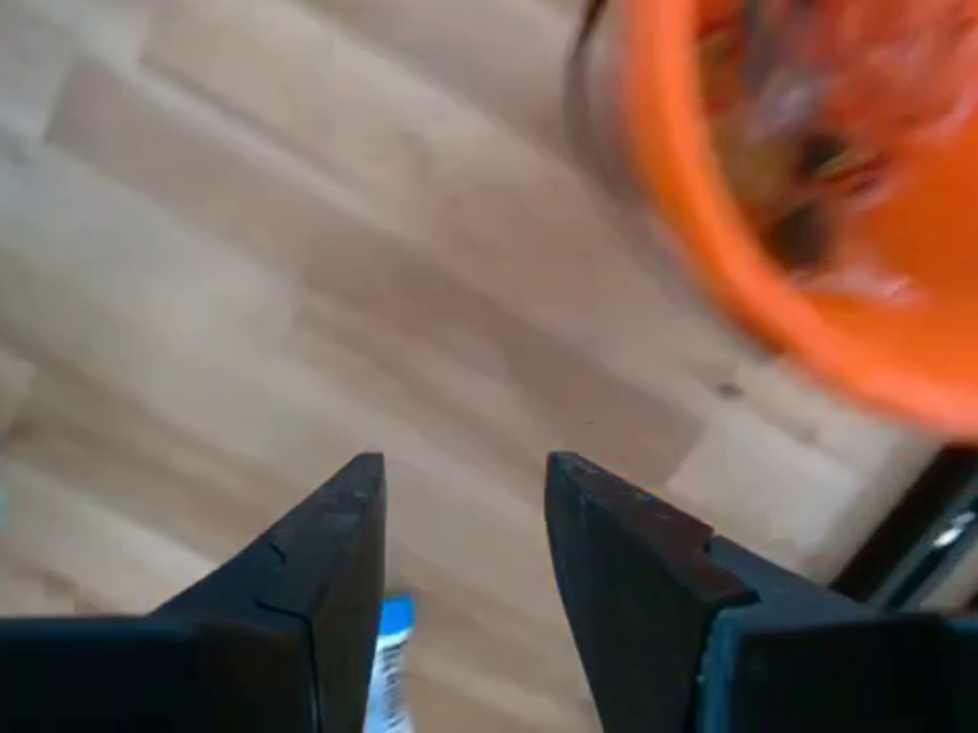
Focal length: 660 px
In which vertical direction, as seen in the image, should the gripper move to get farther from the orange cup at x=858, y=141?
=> down
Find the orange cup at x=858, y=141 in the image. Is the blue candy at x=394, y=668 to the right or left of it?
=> left
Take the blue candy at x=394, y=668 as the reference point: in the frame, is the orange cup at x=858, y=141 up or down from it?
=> up
